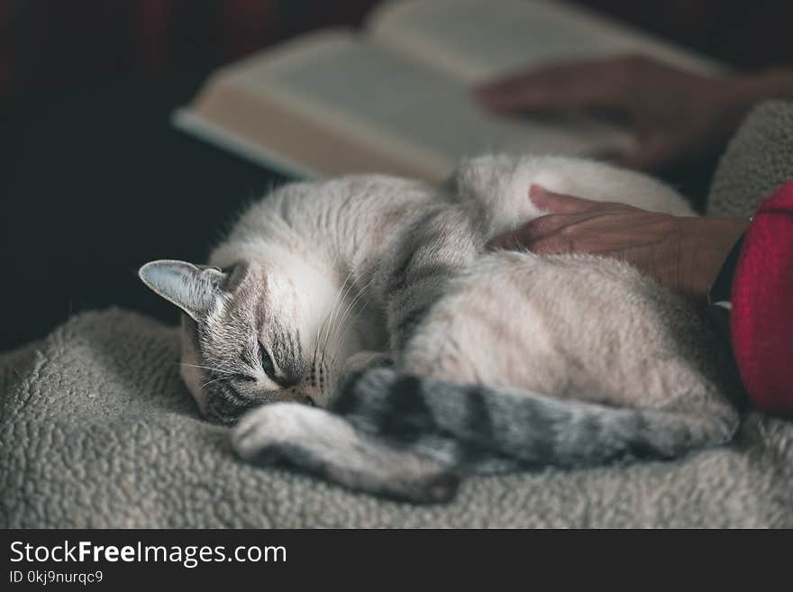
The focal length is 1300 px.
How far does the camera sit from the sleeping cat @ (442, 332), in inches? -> 32.0 inches.
